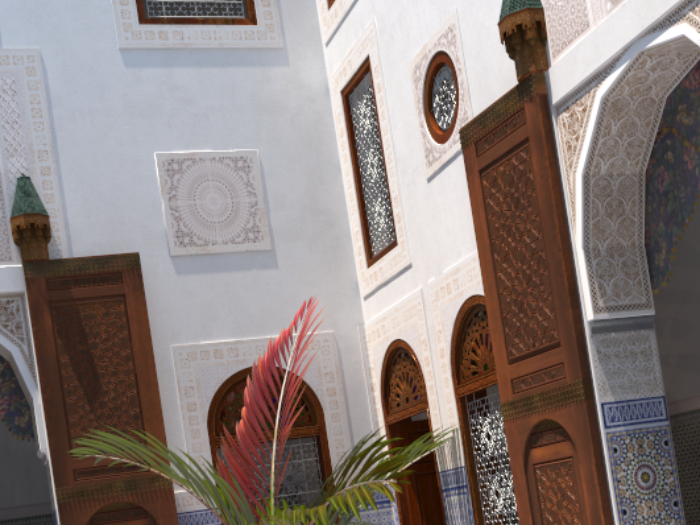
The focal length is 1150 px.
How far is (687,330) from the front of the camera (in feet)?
24.5

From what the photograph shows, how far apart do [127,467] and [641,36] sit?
3.24 meters

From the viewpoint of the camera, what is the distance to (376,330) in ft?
20.5

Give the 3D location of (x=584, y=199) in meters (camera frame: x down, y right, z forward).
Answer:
(-0.22, 0.84, 4.25)

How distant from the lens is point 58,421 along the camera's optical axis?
5695mm

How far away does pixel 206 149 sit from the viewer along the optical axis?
641 centimetres

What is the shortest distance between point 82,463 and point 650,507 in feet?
9.45

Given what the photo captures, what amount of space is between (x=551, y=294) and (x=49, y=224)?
9.11 feet

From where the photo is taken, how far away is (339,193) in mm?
6588

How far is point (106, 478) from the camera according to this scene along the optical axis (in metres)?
5.67

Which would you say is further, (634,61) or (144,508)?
(144,508)

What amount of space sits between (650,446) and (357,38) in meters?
2.94

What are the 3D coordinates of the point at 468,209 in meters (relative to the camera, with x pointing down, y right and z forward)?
(-0.22, 0.51, 5.14)

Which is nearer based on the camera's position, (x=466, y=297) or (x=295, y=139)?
(x=466, y=297)

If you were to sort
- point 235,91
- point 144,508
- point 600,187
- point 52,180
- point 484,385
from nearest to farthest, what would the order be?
point 600,187 → point 484,385 → point 144,508 → point 52,180 → point 235,91

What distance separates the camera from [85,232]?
19.9 feet

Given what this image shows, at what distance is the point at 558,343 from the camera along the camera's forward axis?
169 inches

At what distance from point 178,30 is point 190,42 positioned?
8 centimetres

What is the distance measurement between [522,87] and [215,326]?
2359mm

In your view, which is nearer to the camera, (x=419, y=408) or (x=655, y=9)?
(x=655, y=9)

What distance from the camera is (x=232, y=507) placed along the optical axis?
4.96 metres

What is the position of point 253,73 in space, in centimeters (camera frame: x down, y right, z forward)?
(-100, -52, 661)

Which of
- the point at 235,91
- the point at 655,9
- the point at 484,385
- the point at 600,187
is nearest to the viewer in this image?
the point at 655,9
